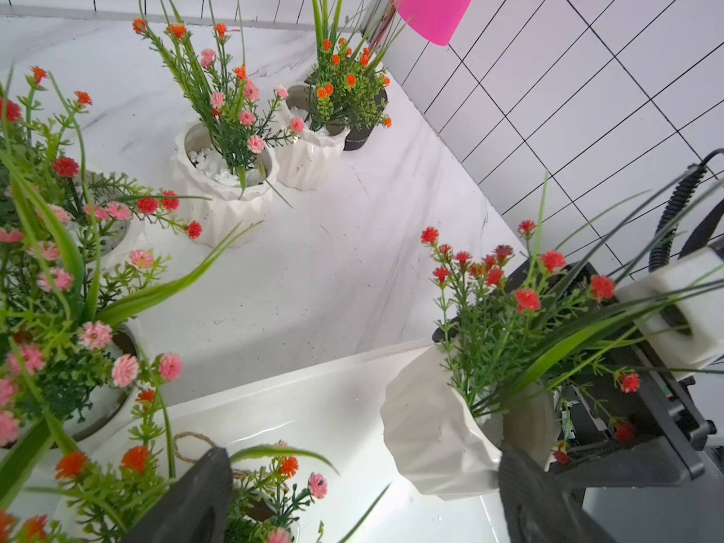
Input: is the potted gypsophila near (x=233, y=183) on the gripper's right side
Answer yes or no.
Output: no
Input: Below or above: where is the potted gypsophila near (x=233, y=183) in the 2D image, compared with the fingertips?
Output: The potted gypsophila near (x=233, y=183) appears above the fingertips in the 2D image.
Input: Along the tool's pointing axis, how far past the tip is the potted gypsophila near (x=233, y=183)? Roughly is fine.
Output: The potted gypsophila near (x=233, y=183): 9 inches.
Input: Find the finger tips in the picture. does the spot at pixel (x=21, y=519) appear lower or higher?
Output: In the picture, the spot at pixel (x=21, y=519) appears lower than the finger tips.
